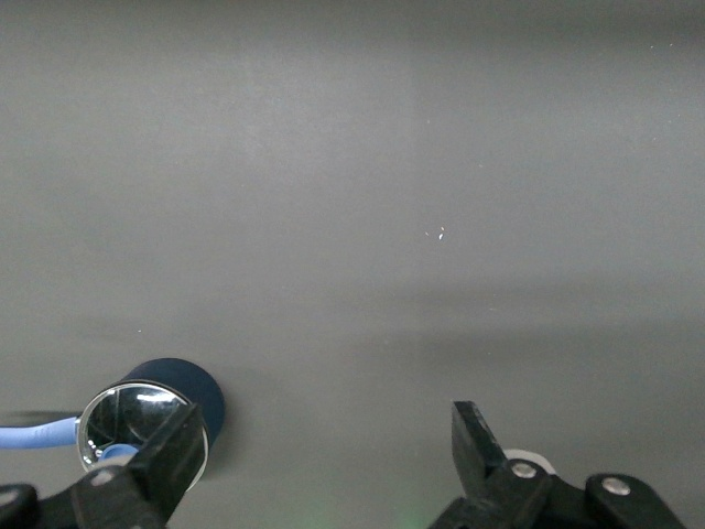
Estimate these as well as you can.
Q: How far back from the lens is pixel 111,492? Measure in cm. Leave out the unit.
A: 9.9
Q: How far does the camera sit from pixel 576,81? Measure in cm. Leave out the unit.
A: 52.8
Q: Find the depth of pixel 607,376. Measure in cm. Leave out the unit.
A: 60.8
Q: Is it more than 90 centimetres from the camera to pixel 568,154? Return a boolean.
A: false
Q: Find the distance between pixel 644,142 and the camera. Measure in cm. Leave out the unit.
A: 54.2
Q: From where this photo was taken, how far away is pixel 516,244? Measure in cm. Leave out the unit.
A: 57.4
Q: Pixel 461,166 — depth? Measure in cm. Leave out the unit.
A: 55.5
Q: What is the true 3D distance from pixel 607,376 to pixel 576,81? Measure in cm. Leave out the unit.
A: 40.6
